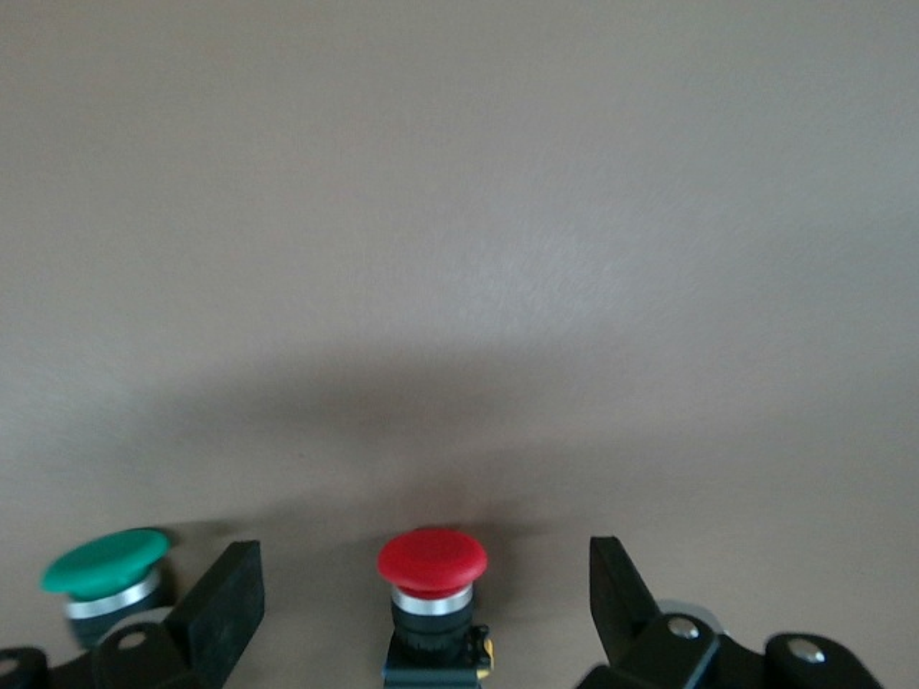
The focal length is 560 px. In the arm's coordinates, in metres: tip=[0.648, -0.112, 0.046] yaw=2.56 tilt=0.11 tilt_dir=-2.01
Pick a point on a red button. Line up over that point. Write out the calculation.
Red button: at (432, 563)
Where the gripper would land: (436, 498)
Gap right in the image ≈ 0.000 m
Gap up in the image ≈ -0.016 m
Image right, in the arm's axes = (cos(yaw), sin(yaw)) = (cos(2.56), sin(2.56)) = (-0.836, 0.549)
Image up, in the arm's axes = (-sin(yaw), cos(yaw)) = (-0.549, -0.836)
Move = gap right × image right + gap up × image up = 0.000 × (-0.836, 0.549) + (-0.016) × (-0.549, -0.836) = (0.009, 0.013) m
New position = tip + move = (0.648, -0.112) + (0.009, 0.013) = (0.657, -0.099) m
Length of the move = √(0.009² + 0.013²) = 0.016 m
Already lined up (within 0.02 m)? 0.016 < 0.02, so yes
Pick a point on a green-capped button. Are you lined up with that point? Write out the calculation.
Green-capped button: at (96, 570)
Where the gripper would land: (436, 498)
Gap right in the image ≈ -0.117 m
Gap up in the image ≈ -0.017 m
Image right, in the arm's axes = (cos(yaw), sin(yaw)) = (cos(2.56), sin(2.56)) = (-0.836, 0.549)
Image up, in the arm's axes = (-sin(yaw), cos(yaw)) = (-0.549, -0.836)
Move = gap right × image right + gap up × image up = -0.117 × (-0.836, 0.549) + (-0.017) × (-0.549, -0.836) = (0.107, -0.050) m
New position = tip + move = (0.648, -0.112) + (0.107, -0.050) = (0.755, -0.162) m
Length of the move = √(0.107² + (-0.050)²) = 0.118 m
Lined up (within 0.02 m)? 0.118 ≥ 0.02, so no
